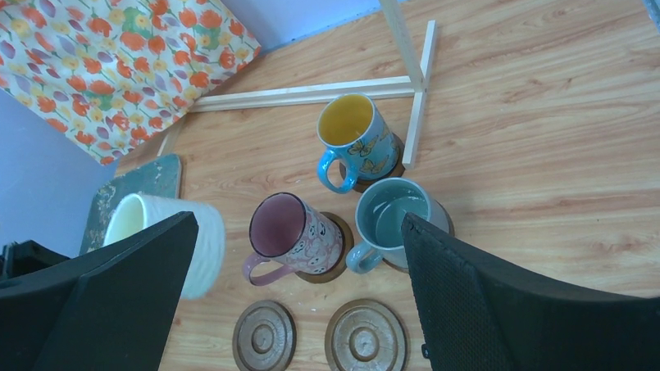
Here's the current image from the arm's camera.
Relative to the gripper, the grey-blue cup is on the right.
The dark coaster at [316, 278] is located forty centimetres from the end effector's fingertips.
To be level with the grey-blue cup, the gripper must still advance twenty-one centimetres.
